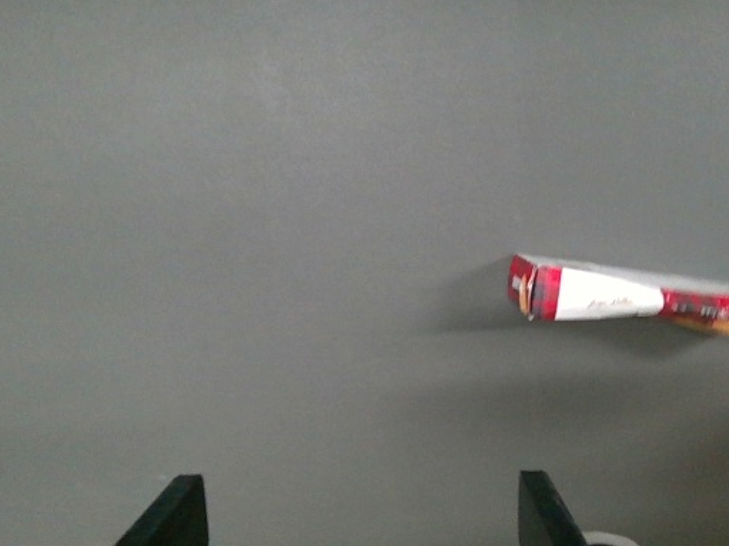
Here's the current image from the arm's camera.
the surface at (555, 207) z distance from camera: 48.3 centimeters
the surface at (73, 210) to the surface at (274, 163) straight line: 19.6 centimeters
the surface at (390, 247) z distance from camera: 50.5 centimeters
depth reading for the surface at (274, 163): 50.4 centimeters
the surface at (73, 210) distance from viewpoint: 53.2 centimeters
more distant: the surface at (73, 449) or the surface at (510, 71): the surface at (73, 449)
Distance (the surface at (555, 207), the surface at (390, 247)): 15.1 centimeters
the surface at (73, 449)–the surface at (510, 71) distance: 56.0 centimeters
